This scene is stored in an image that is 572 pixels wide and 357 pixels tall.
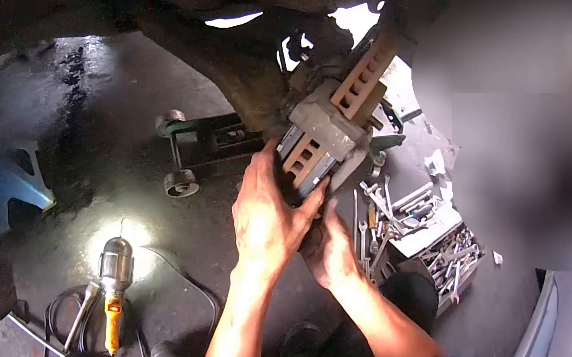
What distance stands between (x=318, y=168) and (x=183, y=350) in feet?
1.931

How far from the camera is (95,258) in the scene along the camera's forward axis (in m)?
0.586

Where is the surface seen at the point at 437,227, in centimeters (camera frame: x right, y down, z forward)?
(62.1, 19.3, 100.7)

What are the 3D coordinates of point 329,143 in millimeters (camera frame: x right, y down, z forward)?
(42, -33, 261)

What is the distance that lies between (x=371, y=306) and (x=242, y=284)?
19.1 cm

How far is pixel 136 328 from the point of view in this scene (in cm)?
55.0

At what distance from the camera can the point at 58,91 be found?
2.384 ft

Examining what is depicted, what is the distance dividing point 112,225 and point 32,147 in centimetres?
37.5

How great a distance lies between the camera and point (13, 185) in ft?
1.534

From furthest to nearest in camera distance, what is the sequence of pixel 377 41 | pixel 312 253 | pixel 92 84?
pixel 92 84, pixel 312 253, pixel 377 41

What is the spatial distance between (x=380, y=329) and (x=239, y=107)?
0.442 metres

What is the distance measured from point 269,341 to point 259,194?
583 millimetres

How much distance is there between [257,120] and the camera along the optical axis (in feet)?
1.613

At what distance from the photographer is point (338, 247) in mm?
355

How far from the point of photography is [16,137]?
55.0cm

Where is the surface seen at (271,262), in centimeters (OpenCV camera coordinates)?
(-1.4, 9.0, 29.5)

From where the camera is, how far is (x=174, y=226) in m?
0.716

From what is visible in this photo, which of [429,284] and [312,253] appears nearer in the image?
[312,253]

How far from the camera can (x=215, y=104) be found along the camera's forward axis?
0.929m

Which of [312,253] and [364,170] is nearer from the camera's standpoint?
[312,253]

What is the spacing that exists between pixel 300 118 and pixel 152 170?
630 millimetres

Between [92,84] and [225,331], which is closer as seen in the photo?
[225,331]

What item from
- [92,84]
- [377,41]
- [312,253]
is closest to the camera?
[377,41]
